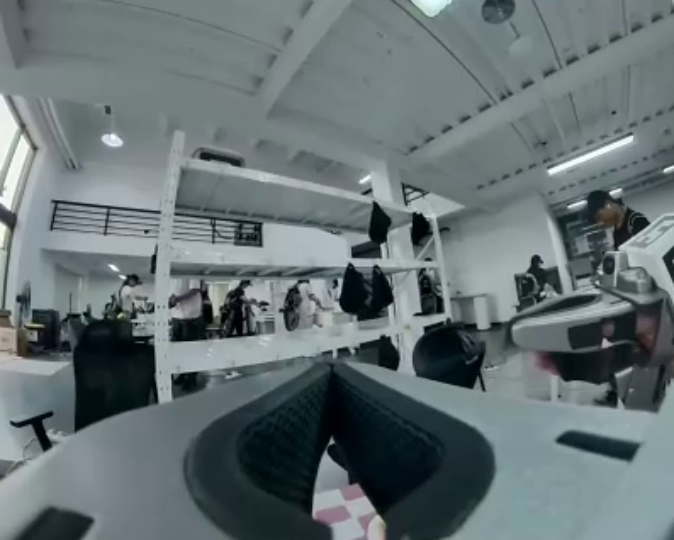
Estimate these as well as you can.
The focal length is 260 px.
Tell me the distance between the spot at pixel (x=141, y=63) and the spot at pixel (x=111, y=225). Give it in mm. around 5486 millimetres
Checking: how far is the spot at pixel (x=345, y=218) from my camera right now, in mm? around 1931 millimetres
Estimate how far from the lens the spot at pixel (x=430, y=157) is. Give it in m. around 2.674 metres
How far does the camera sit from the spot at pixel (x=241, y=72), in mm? around 1462 millimetres
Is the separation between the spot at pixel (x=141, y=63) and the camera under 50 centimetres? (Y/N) N
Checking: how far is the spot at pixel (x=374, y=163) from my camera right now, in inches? around 99.4 inches
